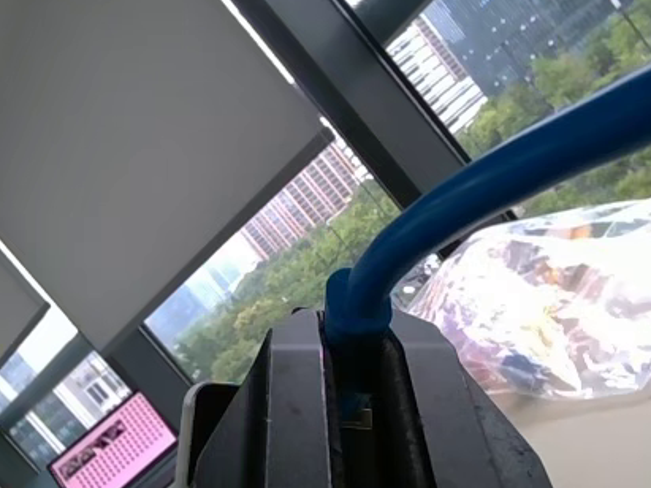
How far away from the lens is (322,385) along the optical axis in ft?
0.233

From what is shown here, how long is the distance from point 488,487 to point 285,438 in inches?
0.80

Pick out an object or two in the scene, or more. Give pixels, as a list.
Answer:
- cable (510, 165)

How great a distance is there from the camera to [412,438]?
0.065 m

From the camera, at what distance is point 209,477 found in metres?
0.064

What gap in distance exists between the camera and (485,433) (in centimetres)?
6.7

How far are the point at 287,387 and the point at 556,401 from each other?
21.00 inches

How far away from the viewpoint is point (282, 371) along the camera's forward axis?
7.4 cm

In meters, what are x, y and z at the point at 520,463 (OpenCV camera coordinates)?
(0.021, 0.023, 0.066)

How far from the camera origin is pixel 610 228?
59.6 centimetres

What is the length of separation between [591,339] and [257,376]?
1.686ft

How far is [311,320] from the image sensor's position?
8.9cm

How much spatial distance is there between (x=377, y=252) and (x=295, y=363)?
0.056ft

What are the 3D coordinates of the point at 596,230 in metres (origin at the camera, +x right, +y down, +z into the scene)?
(0.255, -0.012, 0.600)

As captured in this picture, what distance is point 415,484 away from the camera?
61 millimetres
